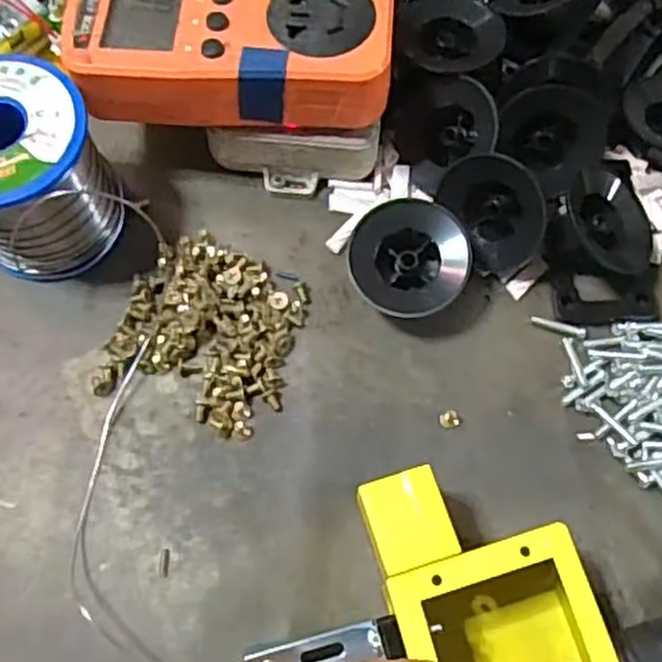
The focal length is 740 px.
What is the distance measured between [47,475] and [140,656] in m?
0.077

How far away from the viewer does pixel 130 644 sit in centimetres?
25.8

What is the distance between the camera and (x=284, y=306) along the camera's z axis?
307 mm

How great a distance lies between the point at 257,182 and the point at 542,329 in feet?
0.467

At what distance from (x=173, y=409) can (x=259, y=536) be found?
0.062 m

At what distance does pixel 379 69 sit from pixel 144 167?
4.73 inches

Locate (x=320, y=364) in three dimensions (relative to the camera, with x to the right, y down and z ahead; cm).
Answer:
(-0.4, 1.4, 30.3)

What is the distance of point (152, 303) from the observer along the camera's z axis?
1.015ft

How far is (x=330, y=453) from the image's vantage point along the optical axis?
291 mm

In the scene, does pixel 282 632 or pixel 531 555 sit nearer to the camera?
pixel 531 555

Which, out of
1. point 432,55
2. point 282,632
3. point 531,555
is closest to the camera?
point 531,555

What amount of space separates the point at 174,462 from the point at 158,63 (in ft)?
0.503

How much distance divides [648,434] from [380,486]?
117mm

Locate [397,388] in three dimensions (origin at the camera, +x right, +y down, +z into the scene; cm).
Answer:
(2.7, 2.4, 30.1)

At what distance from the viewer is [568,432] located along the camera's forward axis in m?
0.293

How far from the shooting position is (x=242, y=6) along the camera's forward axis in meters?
0.291

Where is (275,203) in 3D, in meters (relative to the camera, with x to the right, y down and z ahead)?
(-0.025, -0.058, 0.334)

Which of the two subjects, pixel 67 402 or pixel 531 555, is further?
pixel 67 402

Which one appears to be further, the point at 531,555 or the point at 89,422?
the point at 89,422

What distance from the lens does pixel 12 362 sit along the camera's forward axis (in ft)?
0.995

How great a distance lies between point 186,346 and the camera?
0.301 metres

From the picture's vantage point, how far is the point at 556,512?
28.1 cm

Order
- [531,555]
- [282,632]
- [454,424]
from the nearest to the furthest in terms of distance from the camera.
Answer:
[531,555]
[282,632]
[454,424]
